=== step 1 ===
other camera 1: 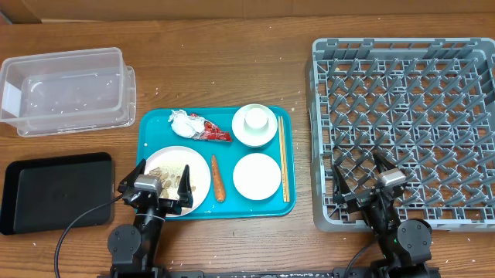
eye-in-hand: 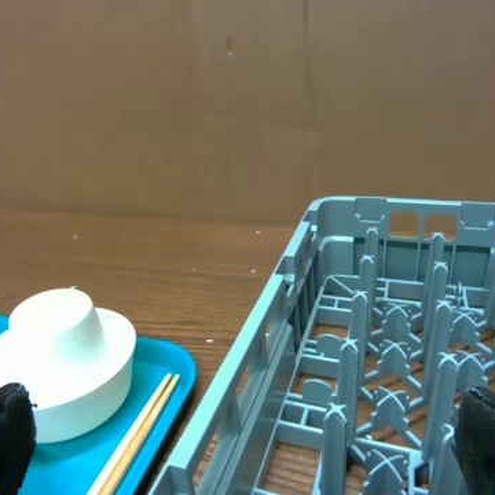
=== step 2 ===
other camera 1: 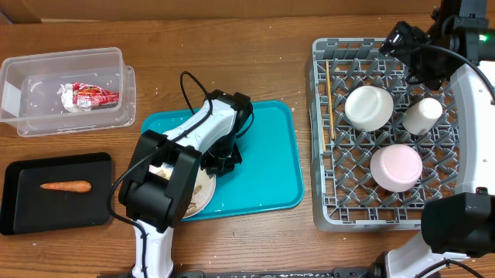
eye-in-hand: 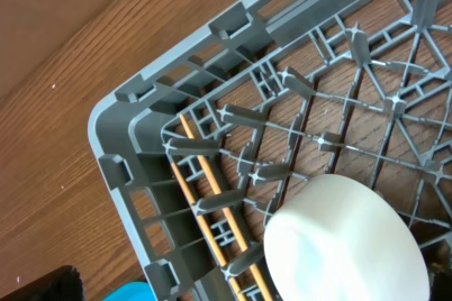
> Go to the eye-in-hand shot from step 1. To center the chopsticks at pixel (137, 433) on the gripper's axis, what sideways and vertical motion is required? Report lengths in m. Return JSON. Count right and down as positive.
{"right_m": -0.075, "down_m": 0.179}
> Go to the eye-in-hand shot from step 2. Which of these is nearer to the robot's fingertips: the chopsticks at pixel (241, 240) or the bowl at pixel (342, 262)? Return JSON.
{"estimate": "bowl"}
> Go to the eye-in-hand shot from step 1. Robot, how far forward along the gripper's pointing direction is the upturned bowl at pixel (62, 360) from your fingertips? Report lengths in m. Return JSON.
{"estimate_m": 0.176}
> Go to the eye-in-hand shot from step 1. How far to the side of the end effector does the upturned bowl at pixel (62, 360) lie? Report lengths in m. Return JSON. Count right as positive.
{"right_m": -0.128}
